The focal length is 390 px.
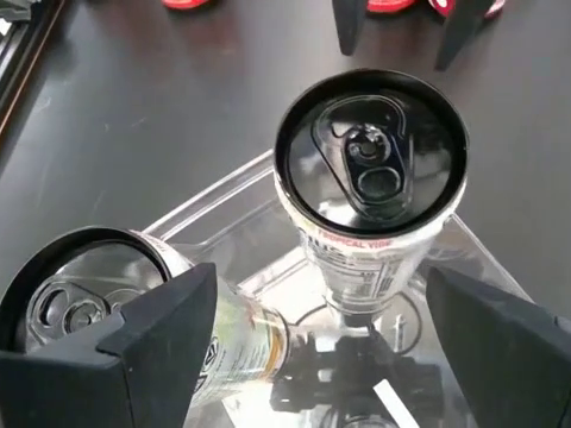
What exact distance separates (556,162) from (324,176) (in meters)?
0.235

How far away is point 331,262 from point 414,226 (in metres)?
0.030

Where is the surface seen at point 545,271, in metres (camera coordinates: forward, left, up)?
(0.237, -0.162, -0.036)

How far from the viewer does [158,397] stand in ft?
0.234

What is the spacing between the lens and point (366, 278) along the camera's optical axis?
122 mm

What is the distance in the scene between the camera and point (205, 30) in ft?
1.169

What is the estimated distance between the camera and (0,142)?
347mm

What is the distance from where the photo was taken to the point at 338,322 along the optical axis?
0.245 m

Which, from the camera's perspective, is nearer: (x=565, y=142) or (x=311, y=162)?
(x=311, y=162)

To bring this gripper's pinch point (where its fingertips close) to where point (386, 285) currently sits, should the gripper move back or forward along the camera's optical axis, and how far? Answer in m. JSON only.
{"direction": "forward", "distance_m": 0.024}

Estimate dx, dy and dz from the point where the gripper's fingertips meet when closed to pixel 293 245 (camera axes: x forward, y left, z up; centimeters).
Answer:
(16.0, 0.6, -0.2)

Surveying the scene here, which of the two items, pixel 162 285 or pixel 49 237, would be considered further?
pixel 49 237

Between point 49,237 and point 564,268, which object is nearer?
point 564,268

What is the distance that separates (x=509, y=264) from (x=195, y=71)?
289 mm

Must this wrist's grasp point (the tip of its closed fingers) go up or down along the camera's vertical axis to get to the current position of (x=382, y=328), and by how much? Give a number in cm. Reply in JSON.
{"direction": "down", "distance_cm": 5.2}

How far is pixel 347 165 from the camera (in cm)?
10.6

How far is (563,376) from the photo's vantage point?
6.0 cm

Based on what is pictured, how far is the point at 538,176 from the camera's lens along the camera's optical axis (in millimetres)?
259

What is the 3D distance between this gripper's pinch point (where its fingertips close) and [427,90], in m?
0.064

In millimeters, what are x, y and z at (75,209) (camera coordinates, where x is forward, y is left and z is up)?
(308, 168, 3)

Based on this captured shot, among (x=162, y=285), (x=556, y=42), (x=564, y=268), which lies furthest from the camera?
(x=556, y=42)

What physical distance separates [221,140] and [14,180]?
7.25 inches

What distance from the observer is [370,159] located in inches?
4.17

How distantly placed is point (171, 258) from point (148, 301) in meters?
0.026

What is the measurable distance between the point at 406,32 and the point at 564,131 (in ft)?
0.470

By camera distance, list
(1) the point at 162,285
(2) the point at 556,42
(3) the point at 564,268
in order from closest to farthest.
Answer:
(1) the point at 162,285 < (3) the point at 564,268 < (2) the point at 556,42

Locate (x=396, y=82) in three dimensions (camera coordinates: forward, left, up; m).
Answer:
(0.114, -0.033, 0.039)
